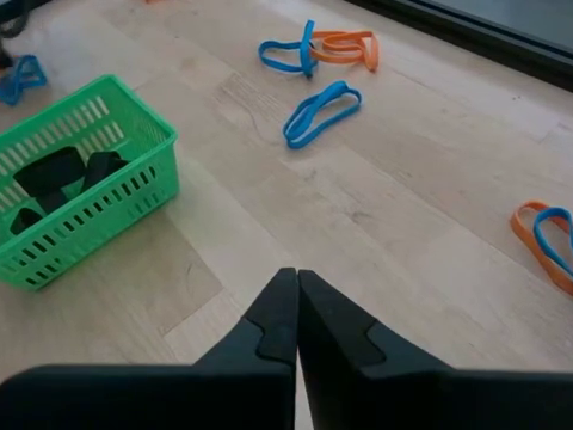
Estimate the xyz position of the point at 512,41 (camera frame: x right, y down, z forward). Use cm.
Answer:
(18.6, -14.3, 32.7)

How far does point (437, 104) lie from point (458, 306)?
0.17 m

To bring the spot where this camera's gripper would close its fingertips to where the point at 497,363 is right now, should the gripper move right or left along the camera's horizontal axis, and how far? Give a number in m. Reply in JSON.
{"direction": "right", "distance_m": 0.102}

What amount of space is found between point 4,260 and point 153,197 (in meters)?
0.10

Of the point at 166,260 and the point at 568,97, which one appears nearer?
the point at 166,260

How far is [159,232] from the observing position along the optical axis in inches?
10.77

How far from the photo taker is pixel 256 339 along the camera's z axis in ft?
0.21

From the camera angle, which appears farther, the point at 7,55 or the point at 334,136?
the point at 7,55

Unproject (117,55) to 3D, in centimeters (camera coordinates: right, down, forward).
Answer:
(-19.3, -18.1, 42.8)

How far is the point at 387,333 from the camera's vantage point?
0.07 m

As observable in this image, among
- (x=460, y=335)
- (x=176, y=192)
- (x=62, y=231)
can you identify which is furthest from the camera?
(x=176, y=192)

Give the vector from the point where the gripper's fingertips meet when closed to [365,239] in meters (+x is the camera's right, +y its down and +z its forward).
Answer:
(0.046, -0.003, 0.142)

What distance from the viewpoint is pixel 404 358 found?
6.1cm

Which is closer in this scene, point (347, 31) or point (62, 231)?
point (62, 231)

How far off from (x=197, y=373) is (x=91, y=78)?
45.5 centimetres

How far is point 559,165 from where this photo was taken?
26.7 centimetres

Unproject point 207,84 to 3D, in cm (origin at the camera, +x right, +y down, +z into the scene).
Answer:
(-7.8, -12.7, 37.2)

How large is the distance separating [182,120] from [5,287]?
0.631ft

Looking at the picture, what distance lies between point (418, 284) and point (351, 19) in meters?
0.30

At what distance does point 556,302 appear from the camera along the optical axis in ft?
0.70

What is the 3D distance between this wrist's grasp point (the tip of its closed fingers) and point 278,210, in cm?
16.5

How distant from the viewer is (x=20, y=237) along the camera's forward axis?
0.21 metres

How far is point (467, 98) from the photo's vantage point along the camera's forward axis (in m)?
0.32

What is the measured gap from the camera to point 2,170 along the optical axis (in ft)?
0.93

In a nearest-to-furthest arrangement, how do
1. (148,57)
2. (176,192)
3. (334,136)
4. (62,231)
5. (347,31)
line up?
(62,231)
(176,192)
(334,136)
(347,31)
(148,57)

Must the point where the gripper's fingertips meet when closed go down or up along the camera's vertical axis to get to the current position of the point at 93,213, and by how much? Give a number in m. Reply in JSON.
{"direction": "up", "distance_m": 0.020}

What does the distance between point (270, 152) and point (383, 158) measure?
87 mm
